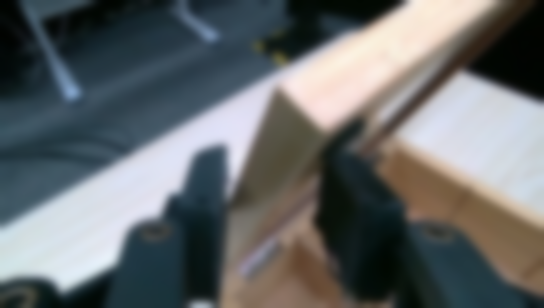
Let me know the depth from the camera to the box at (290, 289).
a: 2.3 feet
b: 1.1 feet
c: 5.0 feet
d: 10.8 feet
b: 1.1 feet
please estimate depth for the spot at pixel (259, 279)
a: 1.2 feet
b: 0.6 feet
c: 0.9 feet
c: 0.9 feet
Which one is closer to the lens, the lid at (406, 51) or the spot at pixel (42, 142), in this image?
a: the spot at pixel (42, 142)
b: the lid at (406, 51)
b: the lid at (406, 51)
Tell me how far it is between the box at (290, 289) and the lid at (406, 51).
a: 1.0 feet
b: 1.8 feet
a: 1.0 feet
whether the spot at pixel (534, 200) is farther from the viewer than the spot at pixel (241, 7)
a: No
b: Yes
a: No
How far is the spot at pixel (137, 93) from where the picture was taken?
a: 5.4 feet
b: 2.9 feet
a: 5.4 feet
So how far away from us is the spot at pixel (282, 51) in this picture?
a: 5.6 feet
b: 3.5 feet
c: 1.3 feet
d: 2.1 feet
a: 5.6 feet
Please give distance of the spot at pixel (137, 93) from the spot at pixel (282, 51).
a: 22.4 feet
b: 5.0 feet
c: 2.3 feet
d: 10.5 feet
c: 2.3 feet
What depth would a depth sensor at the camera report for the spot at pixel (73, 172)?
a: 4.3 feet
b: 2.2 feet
a: 4.3 feet
